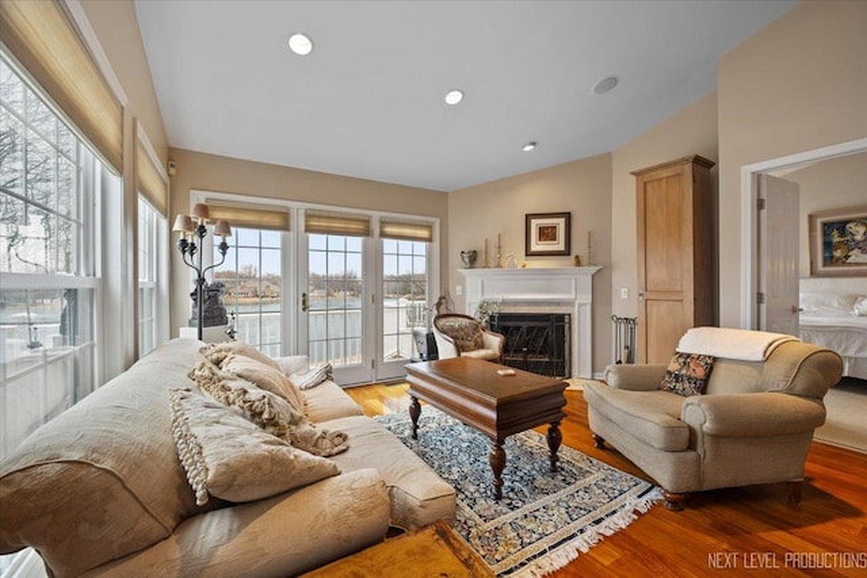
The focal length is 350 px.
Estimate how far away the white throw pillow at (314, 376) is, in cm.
265.8
